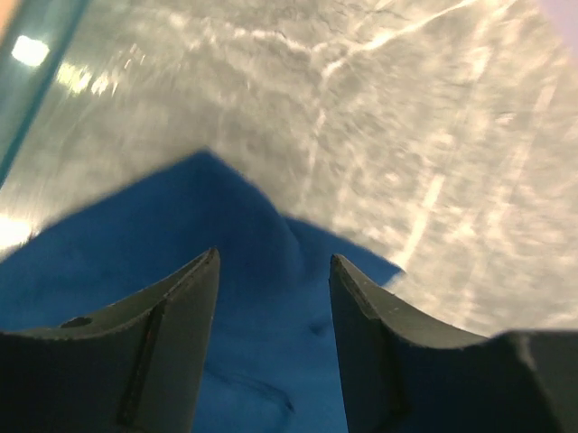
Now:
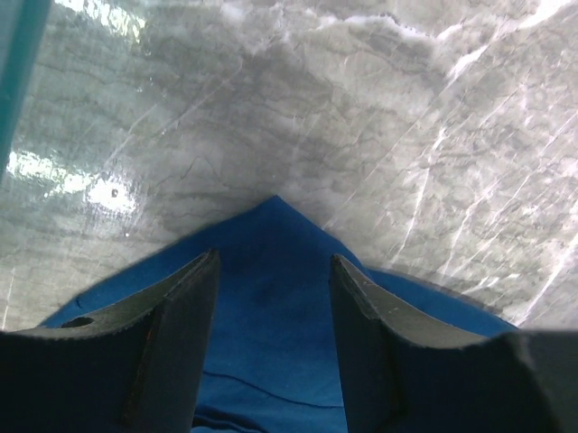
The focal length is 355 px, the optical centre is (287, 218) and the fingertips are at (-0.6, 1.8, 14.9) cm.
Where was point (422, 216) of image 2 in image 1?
[315, 174]
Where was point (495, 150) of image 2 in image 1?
[361, 129]
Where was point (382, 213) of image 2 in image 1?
[286, 170]
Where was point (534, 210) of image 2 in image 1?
[395, 177]
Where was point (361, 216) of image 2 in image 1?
[271, 171]
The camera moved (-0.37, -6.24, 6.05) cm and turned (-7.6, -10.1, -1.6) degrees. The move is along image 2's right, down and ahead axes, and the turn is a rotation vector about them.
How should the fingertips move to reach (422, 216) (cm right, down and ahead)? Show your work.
In image 1: (315, 174)
Lens distortion: small
With the camera's turn undone = (315, 174) rotated by (7.6, 10.1, 1.6) degrees = (383, 125)
Parallax in y = 125 - 216 = -91 px
Pixels from centre = 125 - 218 = -93 px
Depth = (focal length · move down - pixels from centre · move ahead) / parallax = (355 · (-6.24) - (-93) · 6.05) / (-91) = (-2215.2 - (-562.65)) / (-91) = -1652.55 / (-91) = 18.2 cm
Right of the camera = (x - centre x) · depth / focal length = (422 - 287) · 18.2 / 355 = 6.9 cm
Down from the camera = (y - centre y) · depth / focal length = (216 - 218) · 18.2 / 355 = -0.1 cm
Offset = (right, down, depth) - fingertips = (6.9, -0.1, 18.2) - (-0.6, 1.8, 14.9) = (7.5, -1.9, 3.3) cm
Between the fingers? no
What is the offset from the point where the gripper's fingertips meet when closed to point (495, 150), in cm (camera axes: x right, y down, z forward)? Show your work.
In image 1: (361, 129)
Lens distortion: small
With the camera's turn undone = (361, 129) rotated by (7.6, 10.1, 1.6) degrees = (438, 73)
Parallax in y = 73 - 150 = -77 px
Pixels from centre = 73 - 218 = -145 px
Depth = (focal length · move down - pixels from centre · move ahead) / parallax = (355 · (-6.24) - (-145) · 6.05) / (-77) = (-2215.2 - (-877.25)) / (-77) = -1337.95 / (-77) = 17.4 cm
Right of the camera = (x - centre x) · depth / focal length = (495 - 287) · 17.4 / 355 = 10.2 cm
Down from the camera = (y - centre y) · depth / focal length = (150 - 218) · 17.4 / 355 = -3.3 cm
Offset = (right, down, depth) - fingertips = (10.2, -3.3, 17.4) - (-0.6, 1.8, 14.9) = (10.8, -5.1, 2.5) cm
Between the fingers? no
